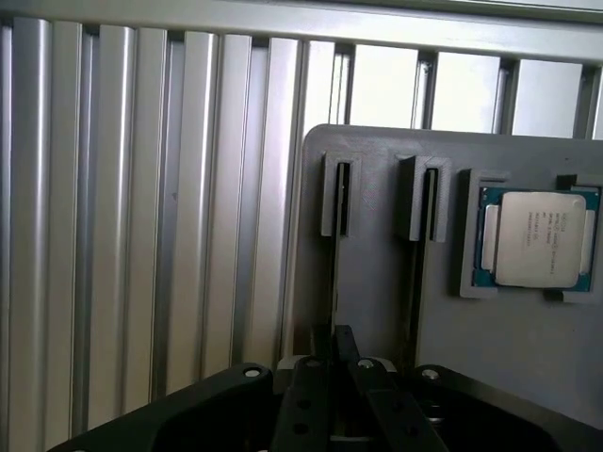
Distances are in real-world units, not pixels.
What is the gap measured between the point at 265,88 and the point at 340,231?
0.262 feet

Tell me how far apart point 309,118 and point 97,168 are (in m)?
0.106

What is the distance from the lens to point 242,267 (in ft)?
0.604

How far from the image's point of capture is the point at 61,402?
187 mm

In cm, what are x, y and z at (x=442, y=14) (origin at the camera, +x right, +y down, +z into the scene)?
(6.8, -10.4, 17.7)

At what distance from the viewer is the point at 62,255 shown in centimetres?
18.3

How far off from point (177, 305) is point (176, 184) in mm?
60

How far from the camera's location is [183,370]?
0.187 meters

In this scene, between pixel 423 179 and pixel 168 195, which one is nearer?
pixel 423 179

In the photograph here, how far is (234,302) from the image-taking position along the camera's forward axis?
0.184 m

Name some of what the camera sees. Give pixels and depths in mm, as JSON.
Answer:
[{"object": "ram", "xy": [333, 282], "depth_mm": 165}, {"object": "processor chip", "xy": [537, 241], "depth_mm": 160}]

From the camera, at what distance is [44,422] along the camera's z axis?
188 millimetres

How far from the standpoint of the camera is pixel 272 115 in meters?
0.177

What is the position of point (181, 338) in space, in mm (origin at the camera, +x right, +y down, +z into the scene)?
(-60, 54, 186)

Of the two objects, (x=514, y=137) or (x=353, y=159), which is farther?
(x=514, y=137)

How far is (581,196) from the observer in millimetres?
159

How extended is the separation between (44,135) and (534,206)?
230 mm
